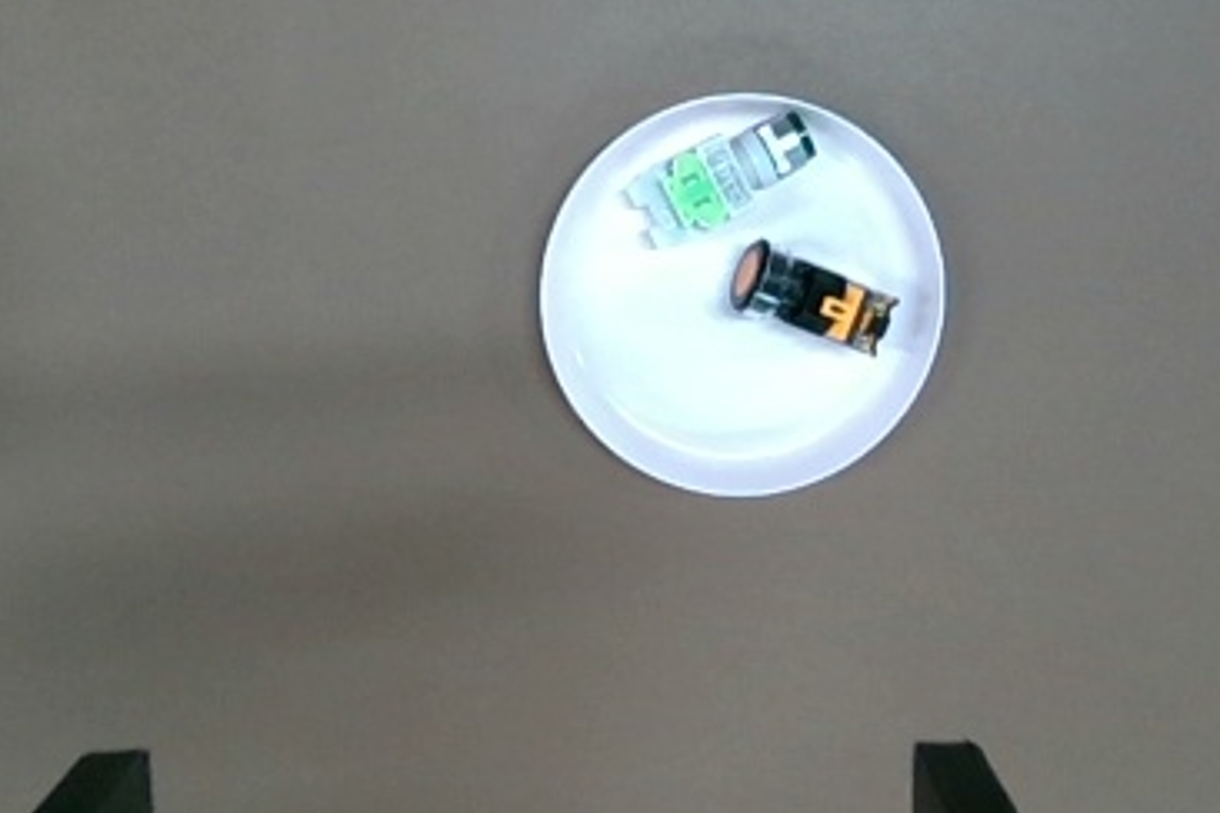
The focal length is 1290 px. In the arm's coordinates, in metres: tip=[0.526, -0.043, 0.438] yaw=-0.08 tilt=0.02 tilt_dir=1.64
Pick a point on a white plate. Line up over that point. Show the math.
White plate: pixel (718, 398)
Where the gripper would land: (587, 336)
Error right in the image ≈ 0.061 m
Error up in the image ≈ -0.031 m
Image right, in the arm's axes = (cos(yaw), sin(yaw)) = (cos(-0.08), sin(-0.08)) = (0.997, -0.080)
Image up, in the arm's axes = (-sin(yaw), cos(yaw)) = (0.080, 0.997)
Move = error right × image right + error up × image up = 0.061 × (0.997, -0.080) + (-0.031) × (0.080, 0.997) = (0.058, -0.036) m
Target = tip + move = (0.526, -0.043) + (0.058, -0.036) = (0.584, -0.079) m
Distance to move = √(0.058² + (-0.036)²) = 0.068 m
Lined up before moving (within 0.02 m)? 0.068 ≥ 0.02, so no
